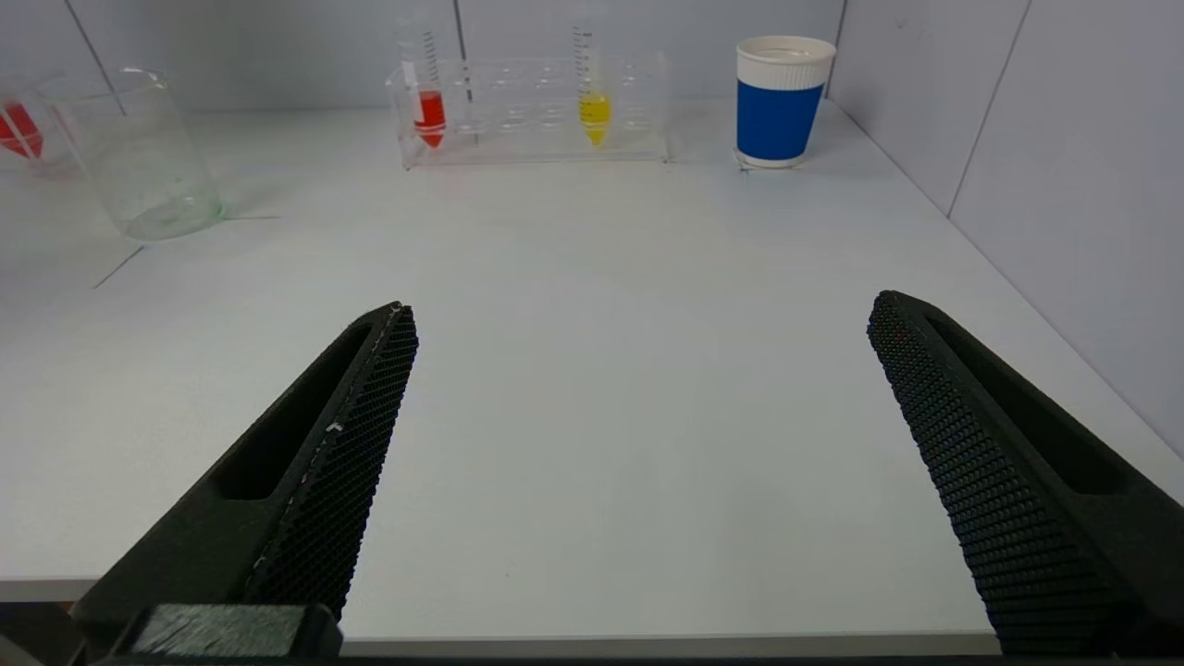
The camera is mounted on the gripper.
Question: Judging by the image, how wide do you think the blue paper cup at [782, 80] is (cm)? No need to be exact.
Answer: 6 cm.

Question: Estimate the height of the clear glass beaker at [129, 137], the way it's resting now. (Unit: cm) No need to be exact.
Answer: 10 cm.

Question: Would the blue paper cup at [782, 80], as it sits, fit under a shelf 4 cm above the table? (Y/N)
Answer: N.

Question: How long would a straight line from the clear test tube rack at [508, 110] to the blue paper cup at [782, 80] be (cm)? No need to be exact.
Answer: 27 cm.

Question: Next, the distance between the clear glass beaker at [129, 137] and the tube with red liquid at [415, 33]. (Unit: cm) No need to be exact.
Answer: 31 cm.

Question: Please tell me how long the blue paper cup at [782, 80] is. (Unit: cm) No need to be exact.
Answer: 11 cm.

